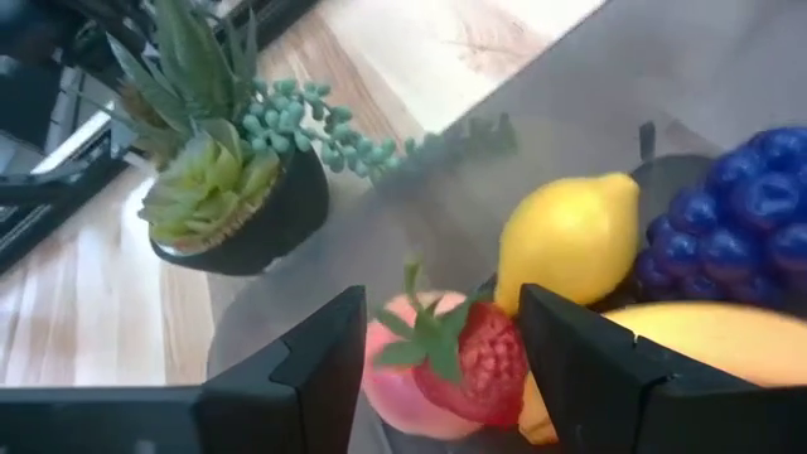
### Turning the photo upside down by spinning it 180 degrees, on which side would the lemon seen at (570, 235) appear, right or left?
left

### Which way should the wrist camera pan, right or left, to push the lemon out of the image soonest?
left

